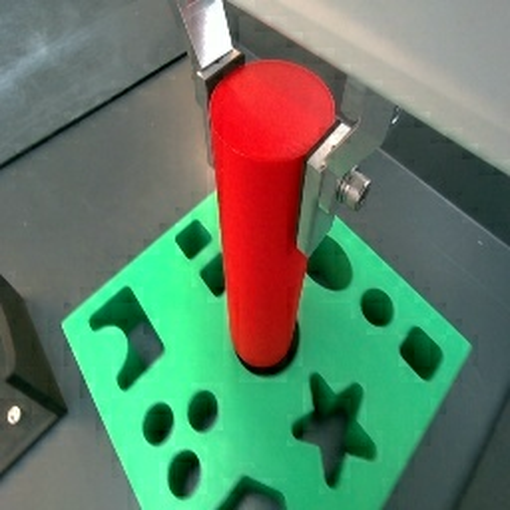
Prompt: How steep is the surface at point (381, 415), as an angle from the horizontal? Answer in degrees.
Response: 1

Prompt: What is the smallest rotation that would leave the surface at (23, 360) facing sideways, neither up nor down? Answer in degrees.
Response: 0

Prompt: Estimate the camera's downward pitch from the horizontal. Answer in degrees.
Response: 55

